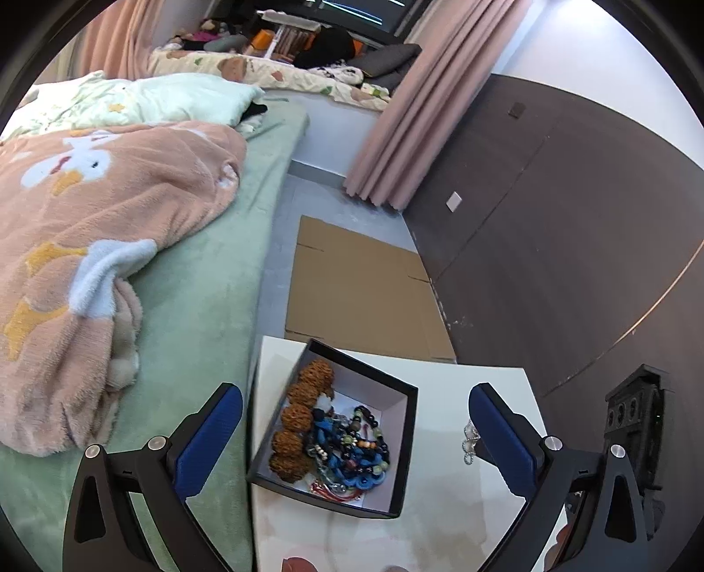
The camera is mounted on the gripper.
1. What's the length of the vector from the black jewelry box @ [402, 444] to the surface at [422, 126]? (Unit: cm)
149.6
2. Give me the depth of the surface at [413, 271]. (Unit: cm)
133.5
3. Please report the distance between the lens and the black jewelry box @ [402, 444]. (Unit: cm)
19.2
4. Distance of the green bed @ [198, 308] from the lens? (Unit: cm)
24.5
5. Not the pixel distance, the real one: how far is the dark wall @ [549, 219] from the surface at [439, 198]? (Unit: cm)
74.4
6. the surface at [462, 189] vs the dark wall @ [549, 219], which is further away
surface at [462, 189]
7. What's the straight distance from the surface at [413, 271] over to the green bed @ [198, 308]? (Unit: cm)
119.6
